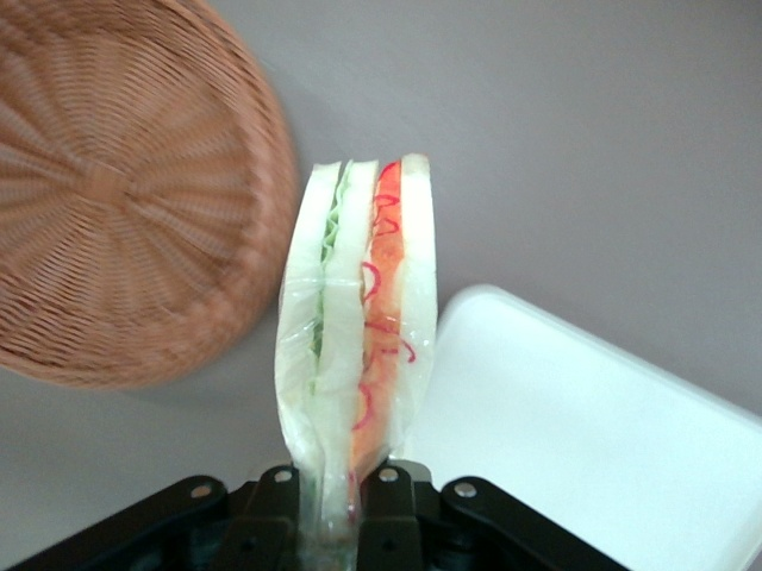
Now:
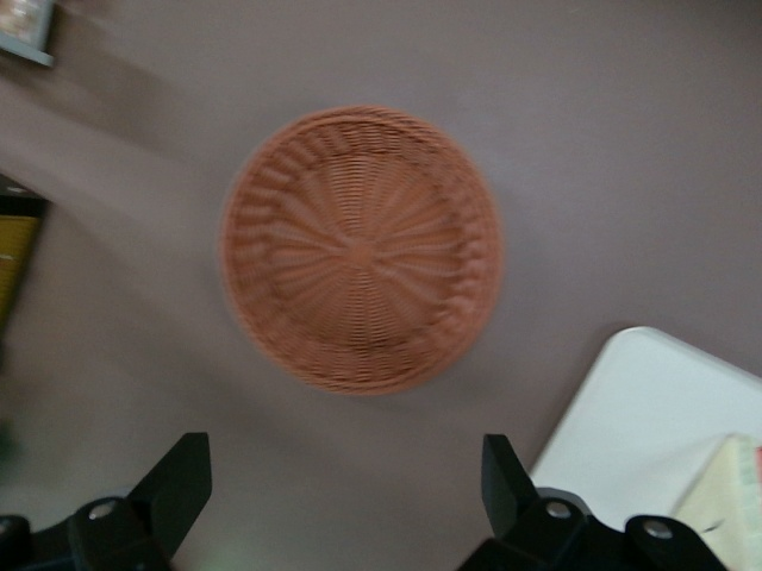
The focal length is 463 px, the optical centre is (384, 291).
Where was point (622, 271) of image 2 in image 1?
[468, 217]
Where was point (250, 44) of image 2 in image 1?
out of view
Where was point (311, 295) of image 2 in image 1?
[37, 247]
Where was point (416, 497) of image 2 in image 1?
hidden
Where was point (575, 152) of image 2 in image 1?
[408, 52]
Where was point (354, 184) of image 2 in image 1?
[88, 80]
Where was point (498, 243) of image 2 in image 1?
[287, 168]
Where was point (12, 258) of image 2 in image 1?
out of view
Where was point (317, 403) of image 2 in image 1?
[66, 401]
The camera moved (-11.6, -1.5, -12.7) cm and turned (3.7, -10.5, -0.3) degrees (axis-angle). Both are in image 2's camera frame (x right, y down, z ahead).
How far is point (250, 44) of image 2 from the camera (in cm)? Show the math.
Same point in image 1: out of view, so can't triangulate
Estimated depth ≈ 51.3 cm
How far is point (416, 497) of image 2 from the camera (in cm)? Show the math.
Same point in image 1: hidden, so can't triangulate
Estimated depth ≈ 54.9 cm
